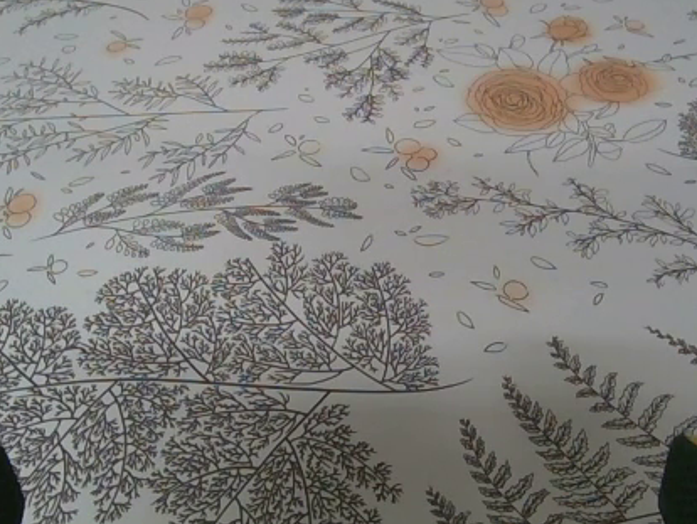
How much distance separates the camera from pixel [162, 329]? It's about 0.201 metres away.
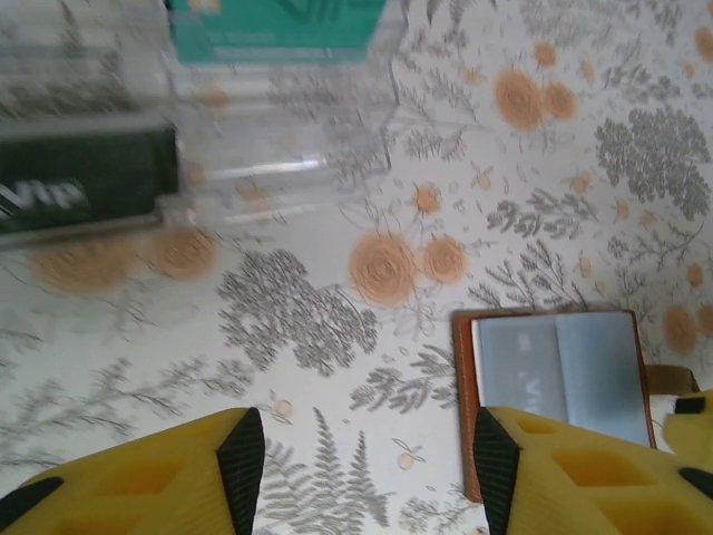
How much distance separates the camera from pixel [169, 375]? It's about 0.194 metres away.
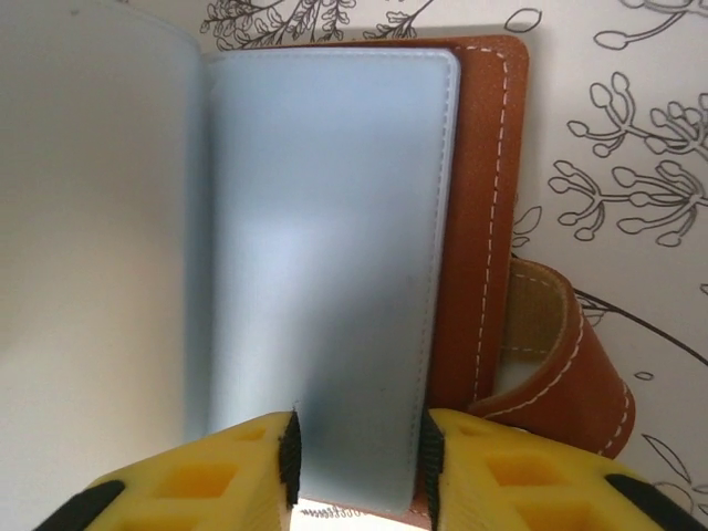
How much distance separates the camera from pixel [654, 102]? It's about 0.076 metres away.
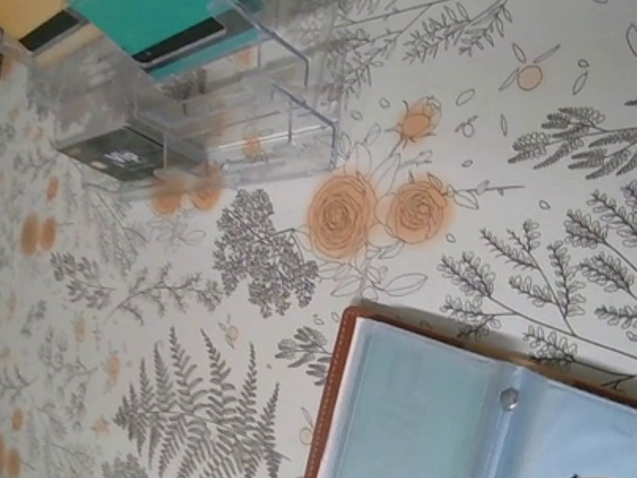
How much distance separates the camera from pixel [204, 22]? It's about 0.267 metres away.
